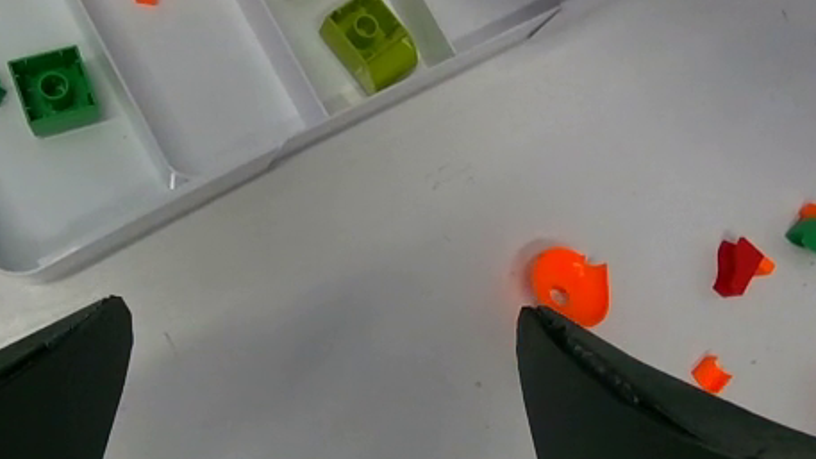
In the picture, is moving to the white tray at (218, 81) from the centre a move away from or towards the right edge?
Away from.

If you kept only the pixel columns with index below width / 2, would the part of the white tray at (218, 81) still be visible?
Yes.

